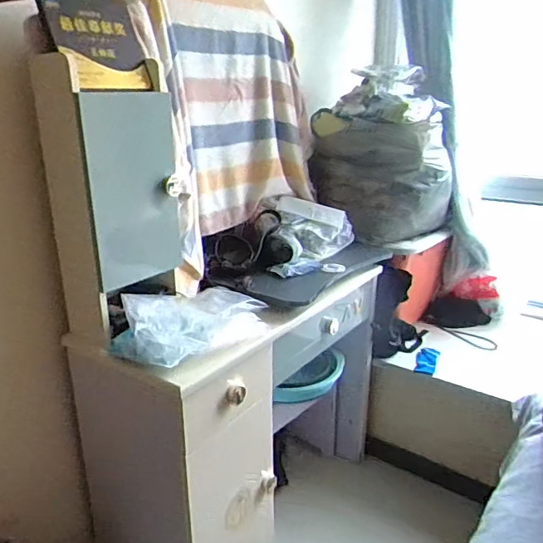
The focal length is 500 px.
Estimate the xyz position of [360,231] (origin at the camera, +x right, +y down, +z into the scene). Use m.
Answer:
(0.337, -0.152, 1.901)

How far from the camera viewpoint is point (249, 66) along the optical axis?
1.520 meters

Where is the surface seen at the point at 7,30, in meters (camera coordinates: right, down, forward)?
(-0.525, -0.478, 1.000)

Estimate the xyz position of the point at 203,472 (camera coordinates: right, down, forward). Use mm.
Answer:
(-152, 451, 1133)

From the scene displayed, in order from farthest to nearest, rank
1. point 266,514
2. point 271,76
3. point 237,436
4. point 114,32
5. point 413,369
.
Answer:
point 413,369 > point 271,76 > point 266,514 > point 237,436 > point 114,32

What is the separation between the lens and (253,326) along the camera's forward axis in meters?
1.202

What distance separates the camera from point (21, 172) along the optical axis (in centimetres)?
113.6

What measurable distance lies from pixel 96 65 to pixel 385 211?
1.140m

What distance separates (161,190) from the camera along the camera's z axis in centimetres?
118.5

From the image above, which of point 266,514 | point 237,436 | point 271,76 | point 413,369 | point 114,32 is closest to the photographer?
point 114,32

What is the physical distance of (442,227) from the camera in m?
1.927

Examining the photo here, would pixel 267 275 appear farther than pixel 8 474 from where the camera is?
Yes

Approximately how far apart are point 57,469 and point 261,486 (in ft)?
1.705

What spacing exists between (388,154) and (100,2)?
1.080 metres

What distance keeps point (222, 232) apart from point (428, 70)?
1.029 m

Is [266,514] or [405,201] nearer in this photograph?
[266,514]

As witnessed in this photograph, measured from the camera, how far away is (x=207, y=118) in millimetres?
1400

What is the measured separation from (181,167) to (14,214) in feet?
1.305

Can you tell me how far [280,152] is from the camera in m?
1.681

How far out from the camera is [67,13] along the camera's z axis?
1023mm

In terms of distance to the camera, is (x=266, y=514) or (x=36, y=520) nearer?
(x=36, y=520)

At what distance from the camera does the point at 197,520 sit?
3.707 ft

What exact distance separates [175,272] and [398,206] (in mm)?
917
